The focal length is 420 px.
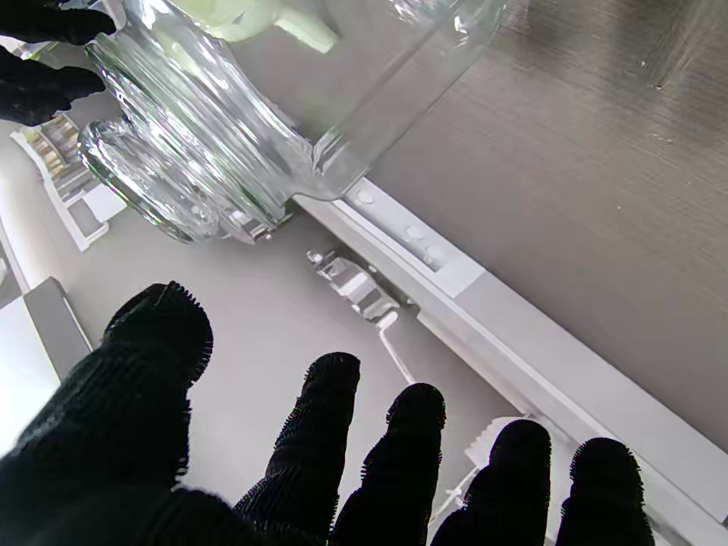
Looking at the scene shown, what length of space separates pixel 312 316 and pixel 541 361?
10.66 inches

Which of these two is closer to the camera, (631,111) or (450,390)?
(631,111)

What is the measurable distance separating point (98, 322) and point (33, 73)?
1.225 feet

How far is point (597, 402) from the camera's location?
0.41 metres

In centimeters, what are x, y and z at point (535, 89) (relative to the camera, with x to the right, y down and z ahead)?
(8.8, -9.5, 21.8)

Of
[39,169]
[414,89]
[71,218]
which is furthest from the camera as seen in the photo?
[39,169]

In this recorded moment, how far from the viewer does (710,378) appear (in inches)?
11.62

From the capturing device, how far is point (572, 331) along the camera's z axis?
437 mm

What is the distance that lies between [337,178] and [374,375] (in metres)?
0.33

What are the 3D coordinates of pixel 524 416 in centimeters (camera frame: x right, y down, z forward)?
(16.5, 14.8, 42.0)

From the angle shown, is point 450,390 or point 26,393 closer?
point 450,390

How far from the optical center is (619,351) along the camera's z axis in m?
0.39

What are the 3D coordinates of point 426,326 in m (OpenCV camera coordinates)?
(0.074, 0.064, 0.488)

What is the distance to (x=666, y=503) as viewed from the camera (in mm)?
367

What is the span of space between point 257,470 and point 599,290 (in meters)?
0.38

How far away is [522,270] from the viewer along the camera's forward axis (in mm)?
418

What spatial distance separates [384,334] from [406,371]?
52 millimetres

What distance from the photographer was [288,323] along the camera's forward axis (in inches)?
20.50

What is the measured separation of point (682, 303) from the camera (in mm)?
257

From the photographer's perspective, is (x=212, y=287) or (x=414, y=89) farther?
(x=212, y=287)

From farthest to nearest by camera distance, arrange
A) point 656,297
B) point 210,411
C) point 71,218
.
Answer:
point 71,218 → point 210,411 → point 656,297

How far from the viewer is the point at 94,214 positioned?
0.67 meters

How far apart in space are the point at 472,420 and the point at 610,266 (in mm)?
219
